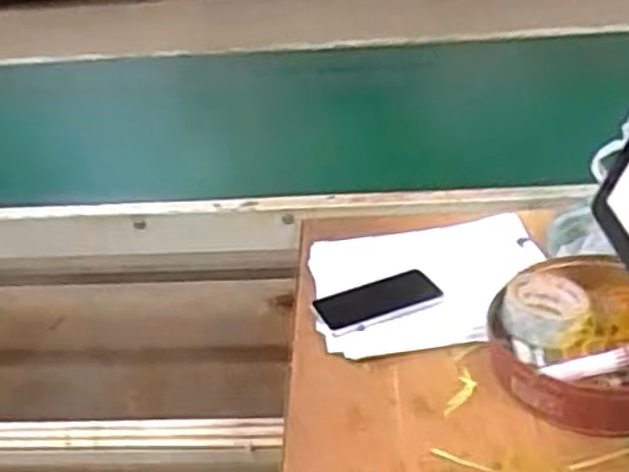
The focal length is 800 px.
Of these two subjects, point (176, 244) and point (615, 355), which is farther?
point (176, 244)

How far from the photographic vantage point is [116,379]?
2240 millimetres

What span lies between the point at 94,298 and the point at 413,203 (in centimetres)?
145.9

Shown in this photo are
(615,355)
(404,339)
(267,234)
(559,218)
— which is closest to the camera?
(615,355)

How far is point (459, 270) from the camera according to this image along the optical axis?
1.095 metres

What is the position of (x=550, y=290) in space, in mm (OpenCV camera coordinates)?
(289, 67, 990)

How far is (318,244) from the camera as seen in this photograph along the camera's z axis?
45.40 inches

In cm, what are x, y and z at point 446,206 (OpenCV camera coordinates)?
(21.1, -4.7, 129.0)

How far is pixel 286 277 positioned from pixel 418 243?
1176 mm

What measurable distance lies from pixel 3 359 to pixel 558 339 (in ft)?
5.851

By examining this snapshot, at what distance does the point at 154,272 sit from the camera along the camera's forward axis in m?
2.221

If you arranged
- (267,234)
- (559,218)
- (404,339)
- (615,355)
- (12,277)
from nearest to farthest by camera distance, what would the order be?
(615,355)
(404,339)
(559,218)
(267,234)
(12,277)

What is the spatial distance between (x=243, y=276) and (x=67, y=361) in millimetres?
558

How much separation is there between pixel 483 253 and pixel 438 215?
0.459 feet

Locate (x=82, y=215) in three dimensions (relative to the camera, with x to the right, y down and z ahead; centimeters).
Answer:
(-38.1, -3.4, 131.1)

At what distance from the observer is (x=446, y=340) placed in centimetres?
99.2

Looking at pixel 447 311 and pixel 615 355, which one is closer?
pixel 615 355

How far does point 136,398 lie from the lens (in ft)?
7.285

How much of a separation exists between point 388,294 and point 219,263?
1178 millimetres

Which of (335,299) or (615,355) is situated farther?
(335,299)

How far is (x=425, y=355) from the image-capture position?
3.207 ft

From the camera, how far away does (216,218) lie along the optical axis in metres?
1.311

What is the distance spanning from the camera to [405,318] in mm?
1021
